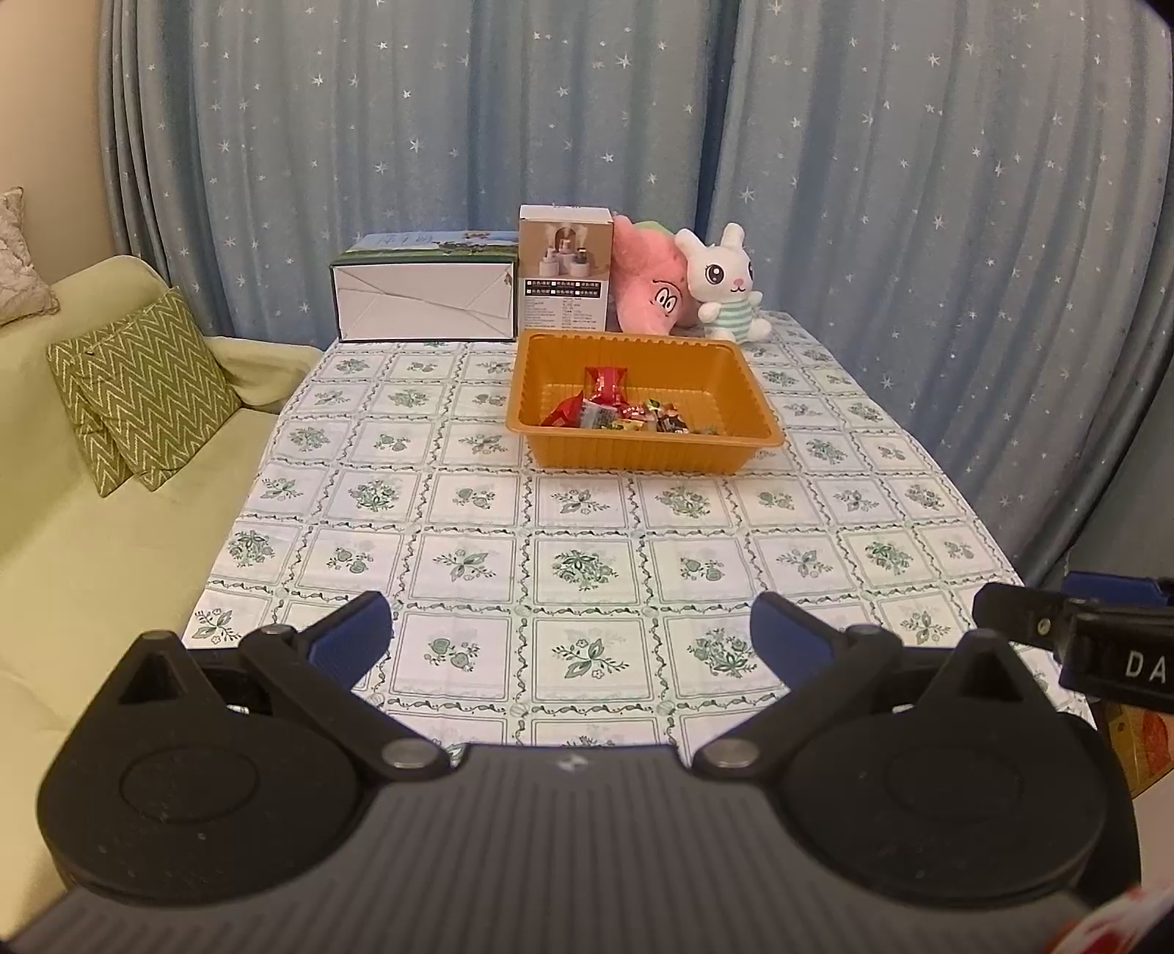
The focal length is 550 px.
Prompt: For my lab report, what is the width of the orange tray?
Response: 27.0 centimeters.

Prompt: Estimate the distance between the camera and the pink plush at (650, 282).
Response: 77.2 centimeters.

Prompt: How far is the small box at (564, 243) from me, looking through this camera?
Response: 72.0 centimeters.

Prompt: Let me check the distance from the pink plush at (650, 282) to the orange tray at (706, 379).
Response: 19.6 centimeters.

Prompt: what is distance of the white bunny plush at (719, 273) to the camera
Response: 73.5 centimeters.

